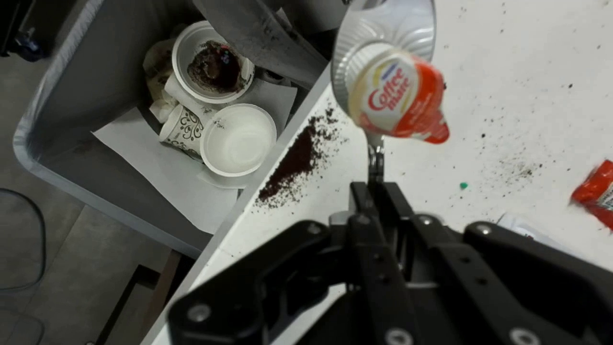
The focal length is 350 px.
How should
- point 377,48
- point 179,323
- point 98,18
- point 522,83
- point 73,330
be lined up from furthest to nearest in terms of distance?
point 73,330, point 98,18, point 522,83, point 377,48, point 179,323

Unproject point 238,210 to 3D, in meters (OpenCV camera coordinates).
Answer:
(-0.052, 0.027, 0.258)

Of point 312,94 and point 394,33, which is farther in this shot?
point 312,94

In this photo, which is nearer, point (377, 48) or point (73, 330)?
point (377, 48)

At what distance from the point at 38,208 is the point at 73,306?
364 mm

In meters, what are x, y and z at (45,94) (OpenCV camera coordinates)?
(-0.360, -0.109, 0.479)

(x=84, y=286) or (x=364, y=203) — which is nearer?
(x=364, y=203)

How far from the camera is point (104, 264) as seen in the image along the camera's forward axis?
1159 millimetres

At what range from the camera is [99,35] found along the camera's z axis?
49.7 centimetres

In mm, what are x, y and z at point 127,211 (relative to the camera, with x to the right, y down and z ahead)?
(-288, 59, 555)

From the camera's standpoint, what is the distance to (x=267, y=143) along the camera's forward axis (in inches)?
27.38

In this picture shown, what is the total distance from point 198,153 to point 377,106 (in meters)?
0.67

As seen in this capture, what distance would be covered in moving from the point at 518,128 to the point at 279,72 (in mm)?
409

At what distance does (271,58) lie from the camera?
54.6 cm

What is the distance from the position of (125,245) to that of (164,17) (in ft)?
2.63

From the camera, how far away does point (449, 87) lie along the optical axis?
0.775ft

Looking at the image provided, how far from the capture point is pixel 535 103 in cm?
24.9

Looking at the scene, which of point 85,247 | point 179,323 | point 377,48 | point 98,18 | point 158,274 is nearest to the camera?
point 179,323

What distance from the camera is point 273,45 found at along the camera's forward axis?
51.7 cm

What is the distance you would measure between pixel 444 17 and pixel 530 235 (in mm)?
182

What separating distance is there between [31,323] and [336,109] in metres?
1.45

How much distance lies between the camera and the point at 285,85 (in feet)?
2.43

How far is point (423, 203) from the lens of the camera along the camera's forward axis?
0.26m
